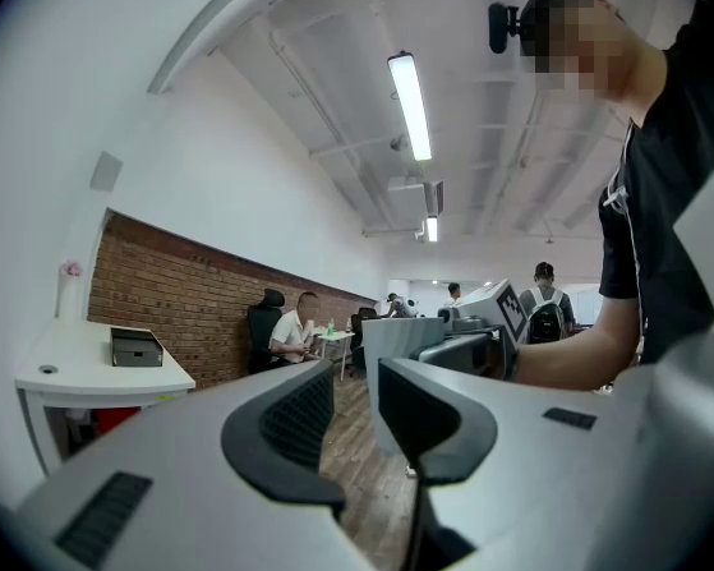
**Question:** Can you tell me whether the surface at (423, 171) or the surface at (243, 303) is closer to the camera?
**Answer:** surface at (243, 303)

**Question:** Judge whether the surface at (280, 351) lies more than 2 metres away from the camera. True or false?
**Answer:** False.

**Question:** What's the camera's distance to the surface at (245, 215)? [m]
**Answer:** 1.50

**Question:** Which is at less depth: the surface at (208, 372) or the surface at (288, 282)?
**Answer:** surface at (208, 372)

